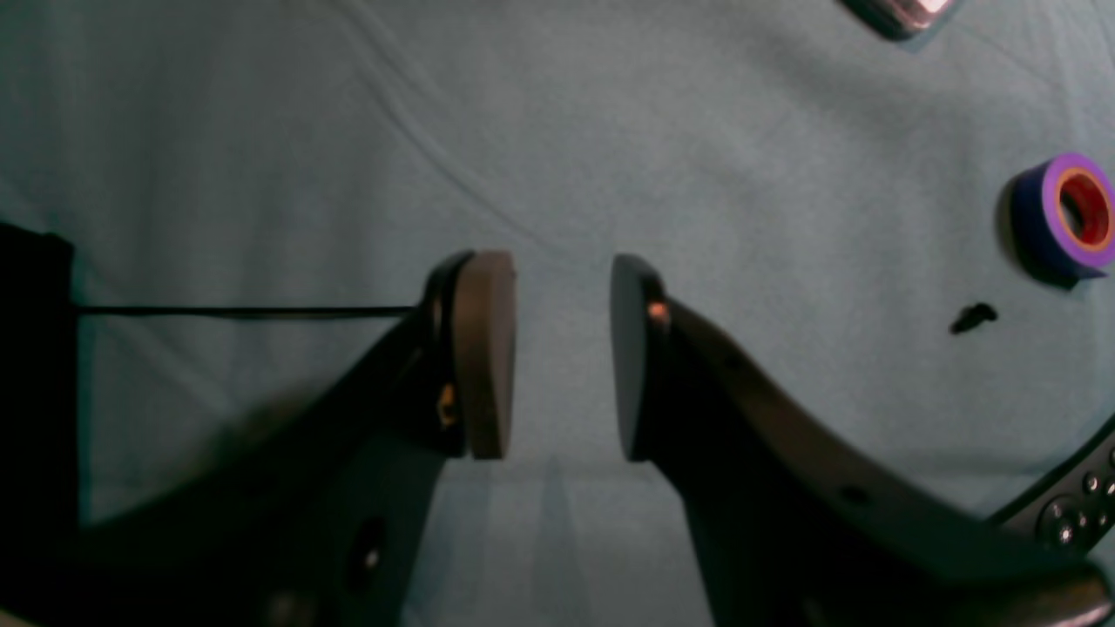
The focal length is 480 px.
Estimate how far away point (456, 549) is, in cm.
17.7
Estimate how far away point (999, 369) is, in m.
0.202
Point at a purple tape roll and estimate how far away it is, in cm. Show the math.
Location: (1066, 181)
Endpoints: (1063, 154), (1063, 273)
Apparent size = 273 - 154 = 119 px
Actual size ≈ 5.1 cm
Depth = focal length × actual size / apparent size = 480 × 5.1 / 119 = 20.6 cm
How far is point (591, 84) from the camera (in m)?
0.205
